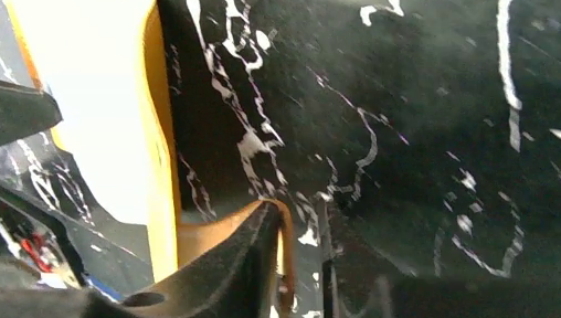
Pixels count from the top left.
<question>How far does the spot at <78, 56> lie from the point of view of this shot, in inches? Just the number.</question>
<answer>6.9</answer>
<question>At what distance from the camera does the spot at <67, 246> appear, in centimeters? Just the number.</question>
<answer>36.8</answer>
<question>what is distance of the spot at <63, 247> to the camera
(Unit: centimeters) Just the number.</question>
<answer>36.6</answer>
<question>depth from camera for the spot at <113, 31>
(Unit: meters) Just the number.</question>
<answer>0.159</answer>
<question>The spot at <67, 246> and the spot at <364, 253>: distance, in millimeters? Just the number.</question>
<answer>326</answer>
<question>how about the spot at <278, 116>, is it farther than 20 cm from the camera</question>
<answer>No</answer>
